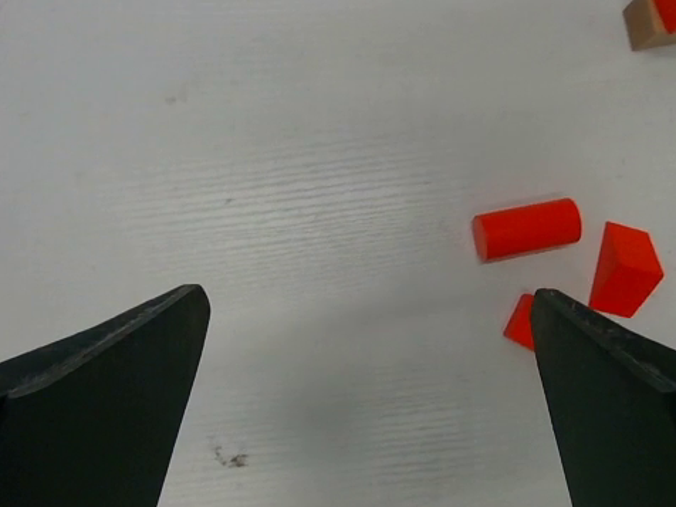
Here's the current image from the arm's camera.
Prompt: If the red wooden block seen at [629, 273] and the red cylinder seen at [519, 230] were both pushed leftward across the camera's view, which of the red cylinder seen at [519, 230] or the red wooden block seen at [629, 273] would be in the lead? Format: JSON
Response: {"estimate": "the red cylinder"}

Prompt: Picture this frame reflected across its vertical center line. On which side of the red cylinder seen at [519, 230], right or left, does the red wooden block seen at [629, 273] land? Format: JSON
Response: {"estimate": "left"}

